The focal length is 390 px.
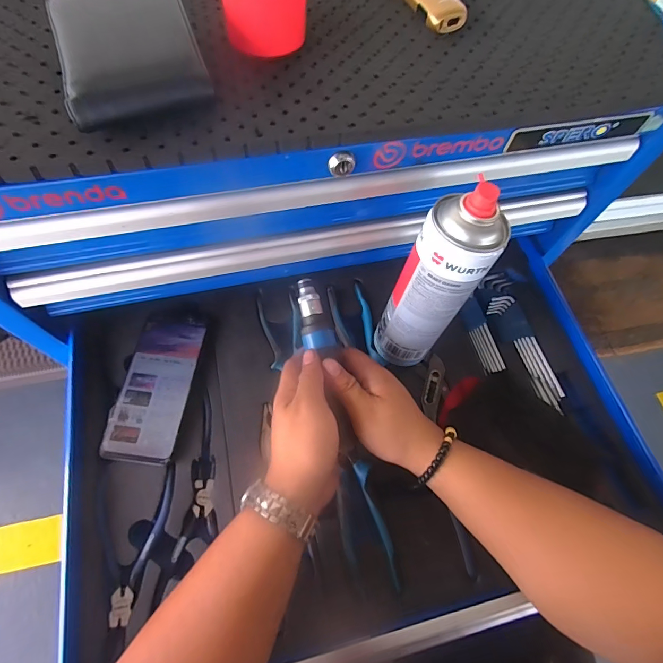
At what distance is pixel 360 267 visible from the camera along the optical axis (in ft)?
1.69

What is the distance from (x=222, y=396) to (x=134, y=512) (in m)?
0.14

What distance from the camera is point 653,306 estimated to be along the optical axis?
1347 mm

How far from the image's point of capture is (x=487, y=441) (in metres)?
0.42

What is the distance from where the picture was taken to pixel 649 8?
1.220 feet

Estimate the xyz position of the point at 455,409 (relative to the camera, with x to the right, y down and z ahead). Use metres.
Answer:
(0.137, 0.086, 0.437)

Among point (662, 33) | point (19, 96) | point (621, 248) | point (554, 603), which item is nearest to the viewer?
point (19, 96)

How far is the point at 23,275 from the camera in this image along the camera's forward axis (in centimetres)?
35.9

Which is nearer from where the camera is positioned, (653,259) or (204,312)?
(204,312)

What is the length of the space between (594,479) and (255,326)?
1.325 feet

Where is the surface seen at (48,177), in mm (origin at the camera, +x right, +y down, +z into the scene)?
(-183, -100, 247)

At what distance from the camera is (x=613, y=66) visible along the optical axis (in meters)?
0.33

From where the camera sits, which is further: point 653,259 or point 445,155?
point 653,259

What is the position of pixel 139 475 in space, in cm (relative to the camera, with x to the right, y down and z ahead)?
(-19.4, 14.5, 39.2)

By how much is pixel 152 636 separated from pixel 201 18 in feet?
1.57

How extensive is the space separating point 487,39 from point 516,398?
35.8cm

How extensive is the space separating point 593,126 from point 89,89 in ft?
1.26

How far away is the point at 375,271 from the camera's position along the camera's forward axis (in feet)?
1.66

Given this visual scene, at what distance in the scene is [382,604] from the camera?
14.18 inches

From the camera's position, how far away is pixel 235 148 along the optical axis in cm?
26.9

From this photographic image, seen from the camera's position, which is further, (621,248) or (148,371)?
(621,248)

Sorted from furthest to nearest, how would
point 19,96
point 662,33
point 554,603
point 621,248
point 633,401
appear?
point 621,248 → point 633,401 → point 662,33 → point 554,603 → point 19,96

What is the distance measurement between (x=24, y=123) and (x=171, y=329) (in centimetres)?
24.2
